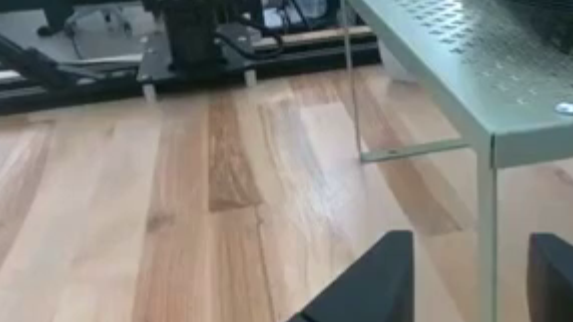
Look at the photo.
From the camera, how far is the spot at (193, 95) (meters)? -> It's about 0.683 m away.
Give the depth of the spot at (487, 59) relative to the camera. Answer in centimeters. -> It's roughly 23.0 cm from the lens.
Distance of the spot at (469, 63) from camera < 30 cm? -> yes
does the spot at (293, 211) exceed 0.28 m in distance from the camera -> yes
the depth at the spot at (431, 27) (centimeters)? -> Looks like 27.2 cm.
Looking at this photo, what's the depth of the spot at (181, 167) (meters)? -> Approximately 0.534 m.
